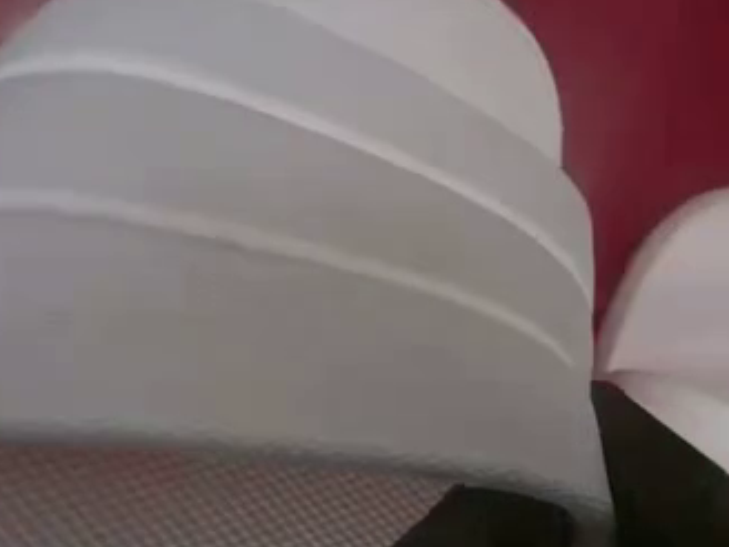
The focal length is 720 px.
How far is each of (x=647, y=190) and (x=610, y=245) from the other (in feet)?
0.073

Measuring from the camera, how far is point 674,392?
0.148m

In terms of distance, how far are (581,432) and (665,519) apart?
22 mm

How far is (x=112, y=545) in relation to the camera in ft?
0.457

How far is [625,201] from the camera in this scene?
200 mm

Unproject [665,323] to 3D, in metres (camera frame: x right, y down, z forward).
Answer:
(0.072, 0.012, 0.164)

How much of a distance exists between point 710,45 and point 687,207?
68mm

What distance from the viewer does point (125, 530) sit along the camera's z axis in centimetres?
13.9

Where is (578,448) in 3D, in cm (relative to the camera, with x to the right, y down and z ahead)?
(2.5, 2.0, 8.0)

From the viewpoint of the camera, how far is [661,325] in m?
0.164

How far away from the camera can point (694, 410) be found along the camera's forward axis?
0.145m

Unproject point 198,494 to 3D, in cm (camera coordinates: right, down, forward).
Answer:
(-3.0, 4.2, 14.2)

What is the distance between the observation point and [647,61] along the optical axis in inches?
7.94

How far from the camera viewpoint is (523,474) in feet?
0.235

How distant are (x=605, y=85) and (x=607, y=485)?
0.151 metres

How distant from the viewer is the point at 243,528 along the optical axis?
0.477 feet
